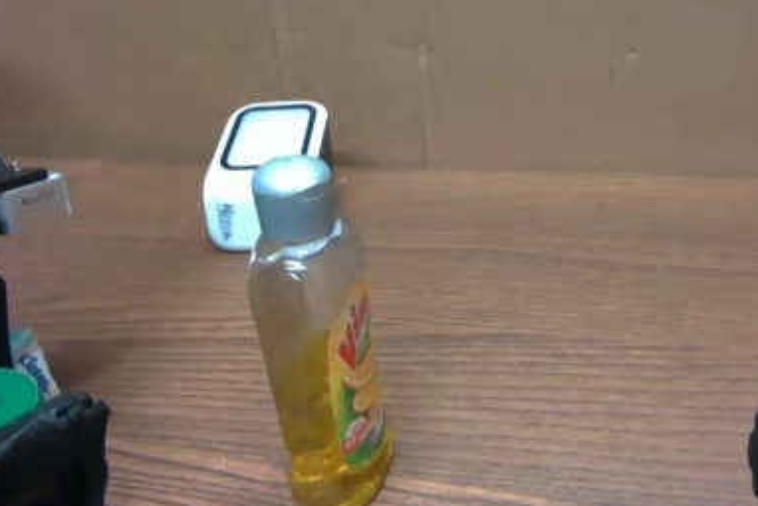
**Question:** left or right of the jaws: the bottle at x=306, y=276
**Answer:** Left.

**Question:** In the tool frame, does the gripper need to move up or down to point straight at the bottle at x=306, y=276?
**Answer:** Down.

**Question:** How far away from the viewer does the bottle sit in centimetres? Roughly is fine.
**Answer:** Roughly 25 cm.

